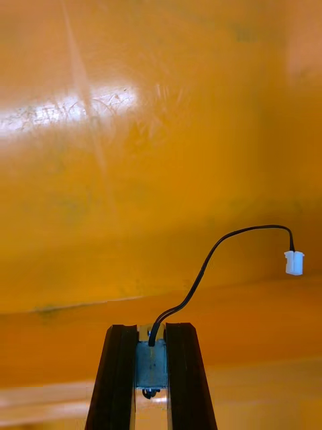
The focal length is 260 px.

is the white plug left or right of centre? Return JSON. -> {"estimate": "right"}
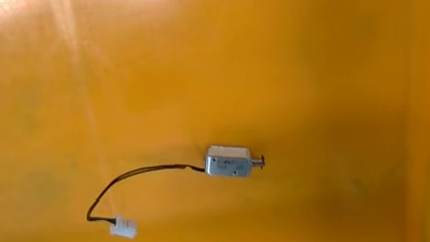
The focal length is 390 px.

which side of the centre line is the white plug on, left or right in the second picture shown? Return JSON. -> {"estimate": "left"}
